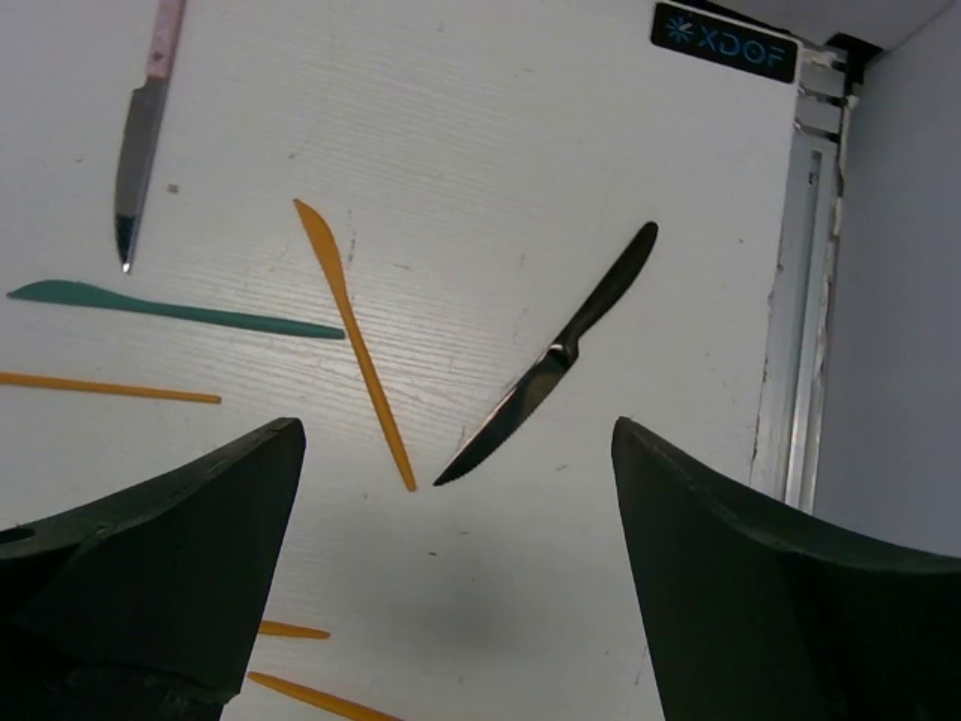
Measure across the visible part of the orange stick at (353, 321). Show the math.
Physical size ≈ 17.8 cm
Opposite edges: (308, 206), (415, 480)
Size in the image = √((415 − 308)² + (480 − 206)²) = 294 px
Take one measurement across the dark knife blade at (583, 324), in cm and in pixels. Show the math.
Physical size ≈ 20.1 cm
Opposite edges: (459, 477), (657, 235)
Size in the image = √((657 − 459)² + (477 − 235)²) = 313 px
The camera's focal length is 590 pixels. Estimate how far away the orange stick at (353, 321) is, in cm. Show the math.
Distance = focal length × physical size ÷ size in the image = 590 × 17.8 ÷ 294 = 35.7 cm
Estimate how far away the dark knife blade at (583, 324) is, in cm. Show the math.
Distance = focal length × physical size ÷ size in the image = 590 × 20.1 ÷ 313 = 37.9 cm
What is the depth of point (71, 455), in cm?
32.5
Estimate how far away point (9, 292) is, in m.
0.331
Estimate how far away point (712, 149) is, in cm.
40.0
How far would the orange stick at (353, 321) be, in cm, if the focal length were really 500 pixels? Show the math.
Distance = focal length × physical size ÷ size in the image = 500 × 17.8 ÷ 294 = 30.3 cm
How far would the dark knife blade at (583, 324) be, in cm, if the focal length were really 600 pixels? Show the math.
Distance = focal length × physical size ÷ size in the image = 600 × 20.1 ÷ 313 = 38.5 cm
